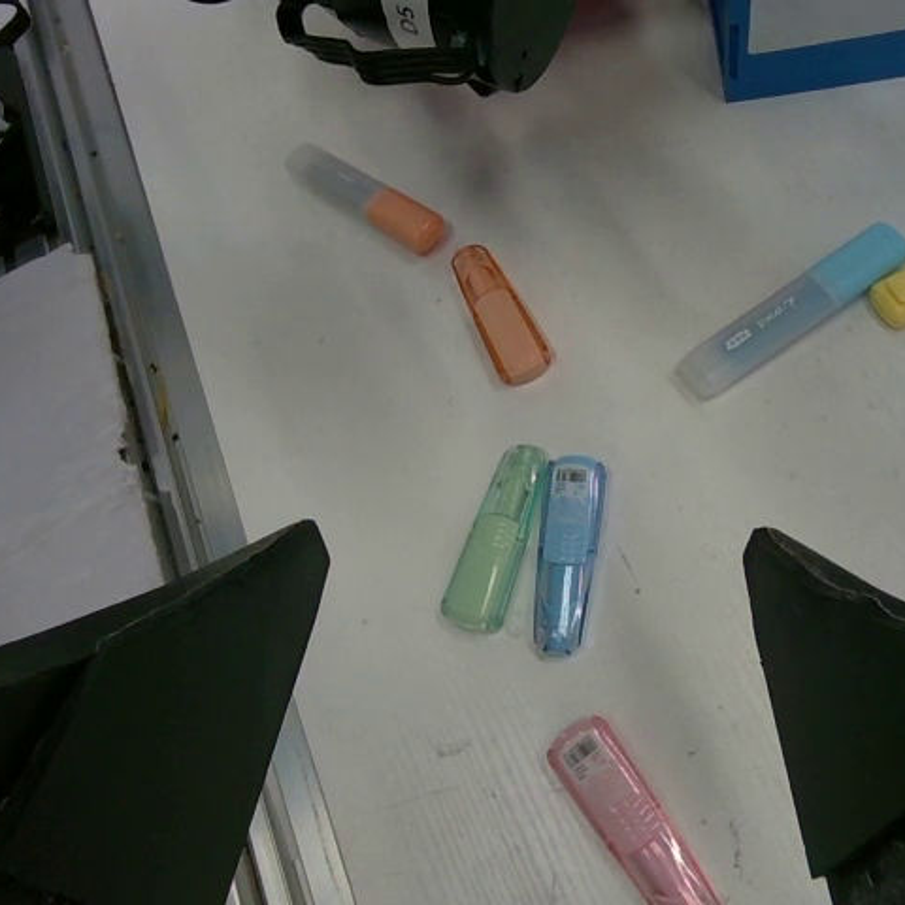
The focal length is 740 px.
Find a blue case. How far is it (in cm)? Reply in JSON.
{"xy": [570, 553], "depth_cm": 30.8}
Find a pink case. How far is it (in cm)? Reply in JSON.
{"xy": [628, 811], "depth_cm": 26.8}
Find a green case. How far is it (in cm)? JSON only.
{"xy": [494, 540], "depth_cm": 31.7}
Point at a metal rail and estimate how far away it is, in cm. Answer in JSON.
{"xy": [110, 283], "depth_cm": 43.6}
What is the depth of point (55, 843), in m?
0.073
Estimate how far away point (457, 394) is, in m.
0.362
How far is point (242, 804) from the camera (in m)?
0.115
